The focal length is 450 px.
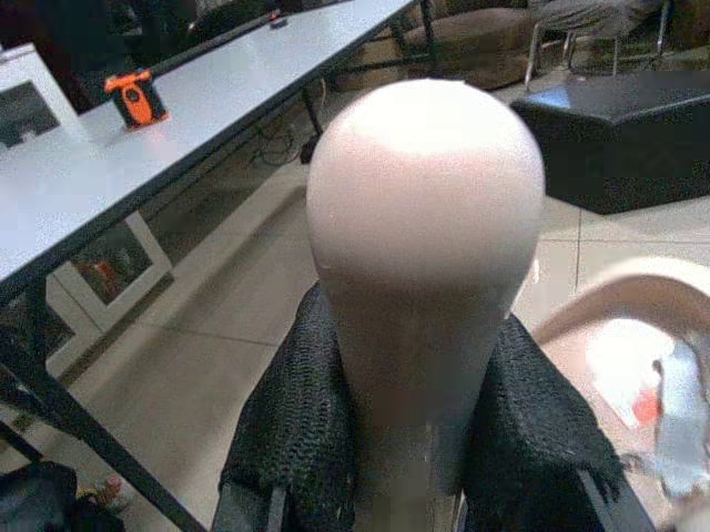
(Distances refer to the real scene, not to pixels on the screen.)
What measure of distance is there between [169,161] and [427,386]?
1.983 feet

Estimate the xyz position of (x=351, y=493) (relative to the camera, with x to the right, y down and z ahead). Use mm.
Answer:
(-1, 31, 62)

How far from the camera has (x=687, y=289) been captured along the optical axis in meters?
0.462

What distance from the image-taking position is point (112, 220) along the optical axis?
0.518m

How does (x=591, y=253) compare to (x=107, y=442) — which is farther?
(x=591, y=253)

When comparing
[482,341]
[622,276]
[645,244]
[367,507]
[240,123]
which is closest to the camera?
[482,341]

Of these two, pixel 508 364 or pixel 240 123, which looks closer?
pixel 508 364

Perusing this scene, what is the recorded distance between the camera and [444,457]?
0.215ft

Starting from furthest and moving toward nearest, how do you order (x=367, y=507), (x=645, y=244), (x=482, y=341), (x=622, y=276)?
1. (x=645, y=244)
2. (x=622, y=276)
3. (x=367, y=507)
4. (x=482, y=341)

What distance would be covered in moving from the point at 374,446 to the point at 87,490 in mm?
1150

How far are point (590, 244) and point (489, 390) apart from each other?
1259 mm

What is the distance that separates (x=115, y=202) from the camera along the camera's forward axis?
51.5cm

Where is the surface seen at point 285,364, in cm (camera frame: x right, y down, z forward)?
(-1.1, 1.4, 6.4)

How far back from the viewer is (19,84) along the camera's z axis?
117.5cm

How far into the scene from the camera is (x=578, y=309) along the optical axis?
54.9 centimetres

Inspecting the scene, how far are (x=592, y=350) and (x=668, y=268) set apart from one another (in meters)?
0.128

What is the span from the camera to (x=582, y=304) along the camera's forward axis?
1.781 ft

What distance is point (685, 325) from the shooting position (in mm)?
485

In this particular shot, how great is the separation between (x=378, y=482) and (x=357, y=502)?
0.038ft

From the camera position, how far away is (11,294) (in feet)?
1.440

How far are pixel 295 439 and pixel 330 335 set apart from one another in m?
0.016

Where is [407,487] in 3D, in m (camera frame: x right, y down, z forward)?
(0.007, 0.034, 0.069)
